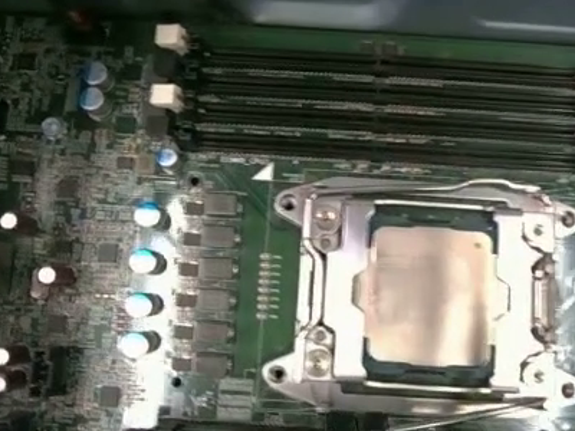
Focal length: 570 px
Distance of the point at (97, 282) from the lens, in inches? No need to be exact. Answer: I'd estimate 7 in.
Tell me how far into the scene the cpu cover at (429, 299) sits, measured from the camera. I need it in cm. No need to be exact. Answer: I'd say 18 cm.
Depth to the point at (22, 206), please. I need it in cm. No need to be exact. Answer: The camera is 20 cm from the point at (22, 206).
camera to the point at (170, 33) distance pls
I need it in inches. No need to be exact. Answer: It's about 7 in away.
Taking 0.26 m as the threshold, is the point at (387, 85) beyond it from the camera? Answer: No.
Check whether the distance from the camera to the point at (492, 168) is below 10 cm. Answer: No.
